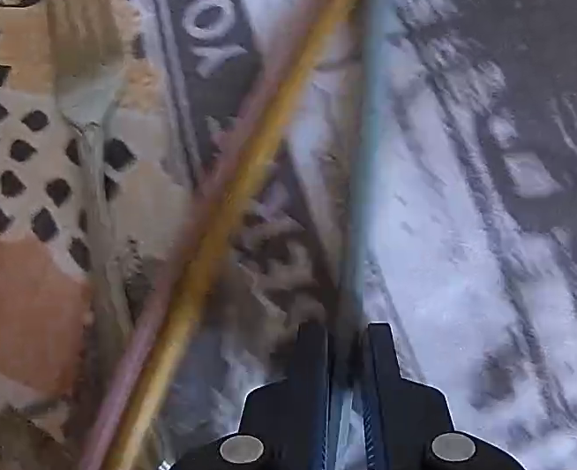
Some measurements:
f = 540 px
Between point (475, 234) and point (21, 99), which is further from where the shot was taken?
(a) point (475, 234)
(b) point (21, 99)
(b) point (21, 99)
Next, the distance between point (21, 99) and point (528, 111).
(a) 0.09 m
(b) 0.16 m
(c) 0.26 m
(b) 0.16 m
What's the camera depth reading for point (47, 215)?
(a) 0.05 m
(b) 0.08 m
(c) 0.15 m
(c) 0.15 m
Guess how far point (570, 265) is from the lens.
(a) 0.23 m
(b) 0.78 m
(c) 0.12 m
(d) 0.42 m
(c) 0.12 m
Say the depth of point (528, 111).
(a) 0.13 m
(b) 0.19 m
(a) 0.13 m
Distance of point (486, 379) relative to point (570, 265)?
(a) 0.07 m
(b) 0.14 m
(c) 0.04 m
(c) 0.04 m
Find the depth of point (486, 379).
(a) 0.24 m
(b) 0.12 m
(b) 0.12 m
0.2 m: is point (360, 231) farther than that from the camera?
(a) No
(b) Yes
(a) No
